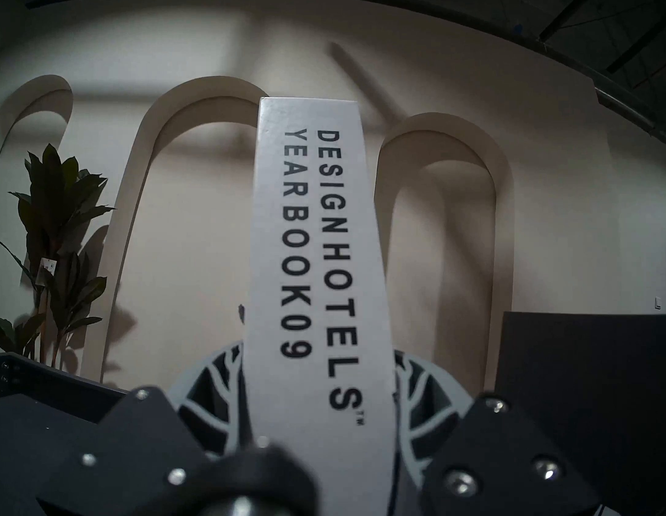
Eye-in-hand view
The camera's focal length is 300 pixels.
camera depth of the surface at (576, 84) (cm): 182
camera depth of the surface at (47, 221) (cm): 110
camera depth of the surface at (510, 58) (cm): 178
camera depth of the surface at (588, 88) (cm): 184
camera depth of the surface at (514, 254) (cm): 152
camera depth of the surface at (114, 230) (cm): 140
